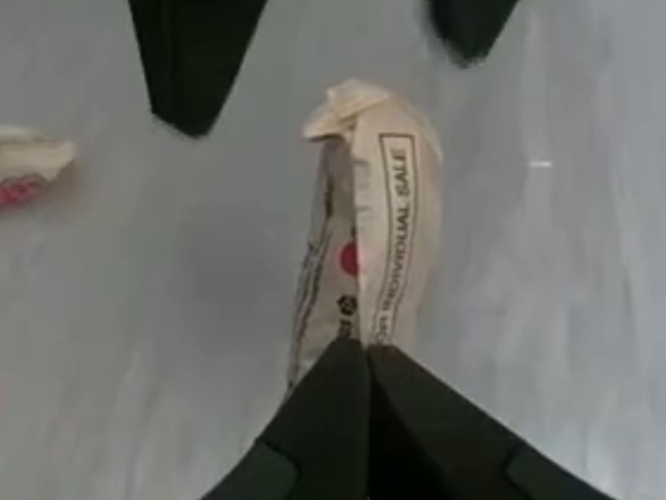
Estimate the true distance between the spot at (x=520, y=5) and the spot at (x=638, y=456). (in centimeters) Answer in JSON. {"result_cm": 17.9}
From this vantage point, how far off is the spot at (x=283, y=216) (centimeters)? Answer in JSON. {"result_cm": 25.4}
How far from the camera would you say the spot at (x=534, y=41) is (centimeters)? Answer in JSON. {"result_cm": 29.0}
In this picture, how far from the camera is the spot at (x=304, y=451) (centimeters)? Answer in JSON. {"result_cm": 7.2}
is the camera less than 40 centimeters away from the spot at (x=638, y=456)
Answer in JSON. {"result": true}
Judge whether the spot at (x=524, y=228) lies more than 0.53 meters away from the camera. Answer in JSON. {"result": false}
